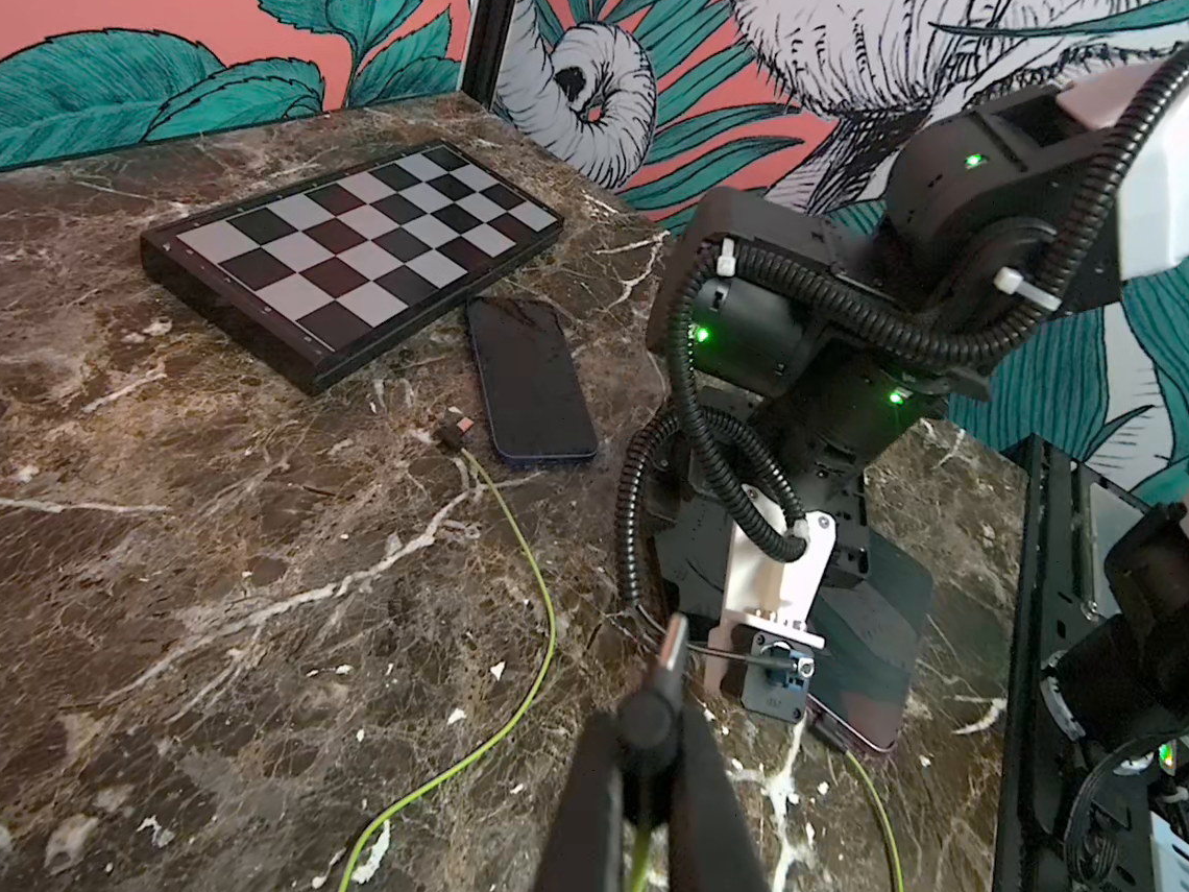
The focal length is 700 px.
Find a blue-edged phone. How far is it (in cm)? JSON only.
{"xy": [531, 382], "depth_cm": 49.1}
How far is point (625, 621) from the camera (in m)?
0.387
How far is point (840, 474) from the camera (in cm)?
32.7
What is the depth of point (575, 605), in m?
0.383
